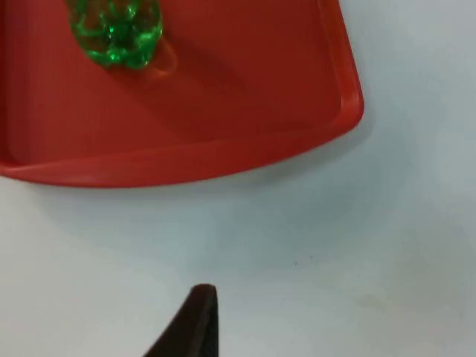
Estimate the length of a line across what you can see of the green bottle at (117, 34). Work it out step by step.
Physical span ≈ 5.7 cm
Opposite edges: (74, 34), (161, 34)
Span in pixels = 161 − 74 = 87 px
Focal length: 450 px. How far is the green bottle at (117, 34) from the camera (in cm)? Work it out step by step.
Distance from the camera = focal length × physical span / span in pixels = 450 × 5.7 / 87 = 29.5 cm
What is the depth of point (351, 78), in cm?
31.6
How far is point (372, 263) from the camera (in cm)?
29.3
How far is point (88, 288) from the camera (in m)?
0.286
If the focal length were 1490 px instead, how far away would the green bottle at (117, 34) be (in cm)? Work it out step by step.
Distance from the camera = focal length × physical span / span in pixels = 1490 × 5.7 / 87 = 97.6 cm
